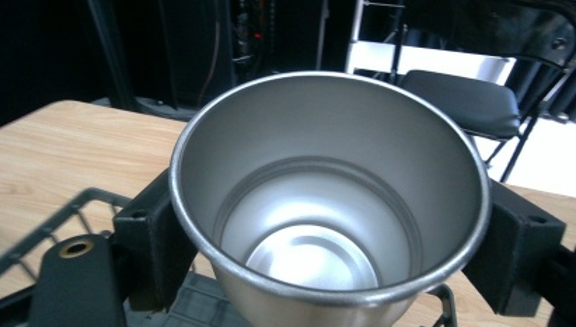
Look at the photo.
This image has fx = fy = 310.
Query: What's the distance to the steel cup seen at <330, 207> from the camera position? In centimetres, please.
Result: 12.9 cm
Query: Is the surface at <133, 69> less than 70 cm out from the lens? Write 1 for yes and 0 for no.
Result: 0
Query: From where this photo was taken, how far away is the surface at <129, 16>? In centimetres, please.
Result: 126.3 cm
Query: Is the camera closer to the surface at <362, 34> than to the surface at <126, 136>? Write 1 for yes and 0 for no.
Result: 0
